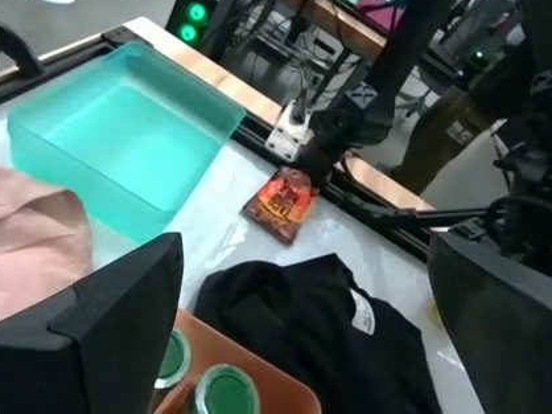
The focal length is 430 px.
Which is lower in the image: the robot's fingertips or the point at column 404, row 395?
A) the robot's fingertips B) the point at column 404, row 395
B

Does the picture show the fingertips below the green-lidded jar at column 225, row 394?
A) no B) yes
A

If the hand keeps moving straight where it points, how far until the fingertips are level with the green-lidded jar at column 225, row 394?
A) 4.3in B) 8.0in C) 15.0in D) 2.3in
A

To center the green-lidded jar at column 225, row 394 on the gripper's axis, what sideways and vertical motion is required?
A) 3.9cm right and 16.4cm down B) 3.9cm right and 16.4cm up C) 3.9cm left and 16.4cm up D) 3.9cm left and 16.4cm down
D

